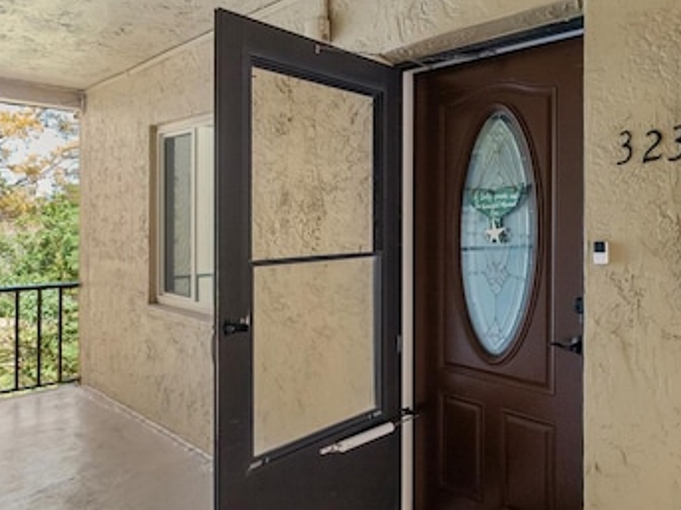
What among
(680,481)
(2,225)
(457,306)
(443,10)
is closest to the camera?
(680,481)

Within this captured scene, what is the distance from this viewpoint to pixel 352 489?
2.21 meters

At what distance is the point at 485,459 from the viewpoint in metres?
2.18

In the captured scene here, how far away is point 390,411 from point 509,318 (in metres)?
0.68

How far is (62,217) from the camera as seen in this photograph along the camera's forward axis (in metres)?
7.85

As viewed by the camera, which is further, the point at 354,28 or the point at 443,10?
the point at 354,28

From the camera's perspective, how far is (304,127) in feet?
7.83

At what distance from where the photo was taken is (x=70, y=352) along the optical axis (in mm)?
8572

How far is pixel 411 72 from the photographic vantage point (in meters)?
2.30

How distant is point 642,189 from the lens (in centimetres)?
134

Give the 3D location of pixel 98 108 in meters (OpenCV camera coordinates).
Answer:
(-1.98, -1.27, 4.77)

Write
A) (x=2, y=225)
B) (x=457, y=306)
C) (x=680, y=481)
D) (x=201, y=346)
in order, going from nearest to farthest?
(x=680, y=481), (x=457, y=306), (x=201, y=346), (x=2, y=225)

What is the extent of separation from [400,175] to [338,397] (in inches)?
39.7

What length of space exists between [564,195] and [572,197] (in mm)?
35

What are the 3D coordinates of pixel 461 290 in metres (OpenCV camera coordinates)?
(0.55, 0.16, 2.23)

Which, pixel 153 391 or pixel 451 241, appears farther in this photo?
pixel 153 391

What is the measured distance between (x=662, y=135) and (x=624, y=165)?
13 cm

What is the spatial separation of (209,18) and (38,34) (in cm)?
115

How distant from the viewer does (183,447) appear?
3620 millimetres

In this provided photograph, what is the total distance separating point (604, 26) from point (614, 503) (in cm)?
146

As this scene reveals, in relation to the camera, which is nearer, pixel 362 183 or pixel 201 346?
pixel 362 183

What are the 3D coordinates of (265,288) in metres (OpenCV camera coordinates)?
(-0.27, 0.13, 2.16)

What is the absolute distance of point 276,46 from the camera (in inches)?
73.4
